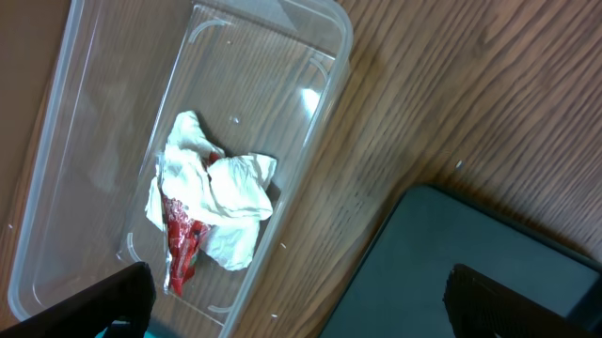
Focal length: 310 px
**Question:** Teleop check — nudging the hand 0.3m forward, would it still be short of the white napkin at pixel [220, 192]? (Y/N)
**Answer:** N

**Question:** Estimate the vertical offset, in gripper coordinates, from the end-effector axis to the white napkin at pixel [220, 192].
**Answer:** 0.056m down

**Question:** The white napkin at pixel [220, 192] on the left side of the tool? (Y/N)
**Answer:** Y

